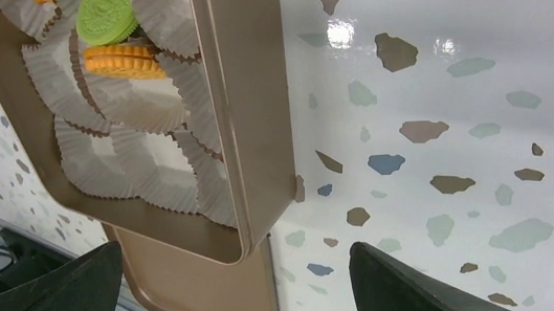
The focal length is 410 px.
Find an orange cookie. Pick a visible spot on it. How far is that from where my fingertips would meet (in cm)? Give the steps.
Where the fingertips would meet: pixel (234, 251), depth ≈ 14.9 cm
Orange cookie: pixel (115, 61), depth ≈ 21.2 cm
Ahead = object depth - fingertip depth = 21.2 - 14.9 = 6.3 cm
Right of the fingertips ≈ -6.2 cm
Down from the fingertips ≈ -9.0 cm
Straight-line distance = √(ahead² + right² + down²) = √(6.3² + (-6.2)² + (-9.0)²) = 12.6 cm
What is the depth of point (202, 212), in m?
0.274
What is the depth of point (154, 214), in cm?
28.9
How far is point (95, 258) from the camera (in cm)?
12.3
